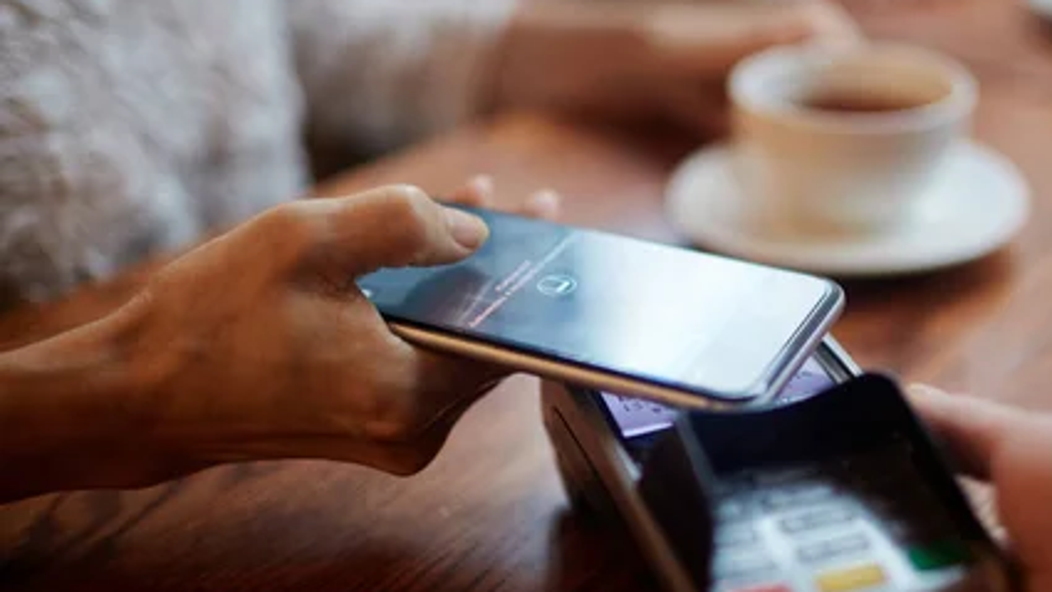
Q1. How far is the smartphone at column 615, row 315 to the blurred cup and saucer in background at column 850, row 167?
A1. Roughly 17.5 centimetres in a straight line.

Q2. I'd like to know which is nearer the camera: the payment terminal at column 790, row 533 or the blurred cup and saucer in background at column 850, row 167.
A2. The payment terminal, it seems.

Q3. The smartphone at column 615, row 315: less than 120 centimetres from camera? True or false?
A3. true

Q4. Please determine how far apart the payment terminal at column 790, row 533 and the white saucer at column 904, row 248 are.
A4. Best guess: 23.0 centimetres.

